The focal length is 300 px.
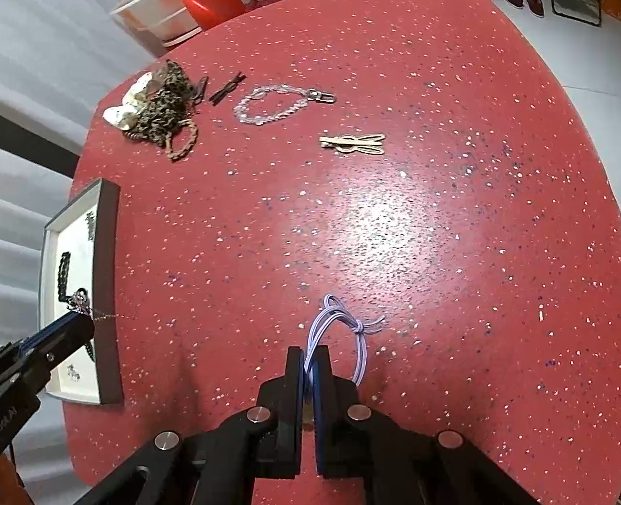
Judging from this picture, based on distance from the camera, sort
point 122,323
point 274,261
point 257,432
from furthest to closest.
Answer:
point 122,323, point 274,261, point 257,432

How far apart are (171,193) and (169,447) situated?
306 mm

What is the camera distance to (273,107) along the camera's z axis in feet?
0.965

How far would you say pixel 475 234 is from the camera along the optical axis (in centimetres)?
20.4

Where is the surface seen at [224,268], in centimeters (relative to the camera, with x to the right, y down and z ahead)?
(-7.9, 1.4, 26.3)

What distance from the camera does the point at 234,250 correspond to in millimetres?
264

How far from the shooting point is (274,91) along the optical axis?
30.0cm

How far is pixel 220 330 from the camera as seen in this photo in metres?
0.249

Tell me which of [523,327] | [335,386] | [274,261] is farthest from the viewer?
[274,261]

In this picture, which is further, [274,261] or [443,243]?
[274,261]

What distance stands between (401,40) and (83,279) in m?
0.521

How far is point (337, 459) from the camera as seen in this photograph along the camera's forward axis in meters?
0.062

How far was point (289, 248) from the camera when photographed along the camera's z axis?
247mm

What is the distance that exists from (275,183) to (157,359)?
8.46 inches

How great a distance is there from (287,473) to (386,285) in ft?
0.559

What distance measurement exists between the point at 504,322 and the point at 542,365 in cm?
5.0

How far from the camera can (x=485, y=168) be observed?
212 millimetres

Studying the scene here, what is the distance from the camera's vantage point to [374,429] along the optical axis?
68mm

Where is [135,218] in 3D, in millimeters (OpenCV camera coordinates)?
(-217, -47, 324)

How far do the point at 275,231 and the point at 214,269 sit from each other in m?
0.069

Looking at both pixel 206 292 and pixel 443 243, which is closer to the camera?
pixel 443 243

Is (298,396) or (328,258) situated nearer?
(298,396)

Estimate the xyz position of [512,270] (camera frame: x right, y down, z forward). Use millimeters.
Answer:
(155, 9, 188)
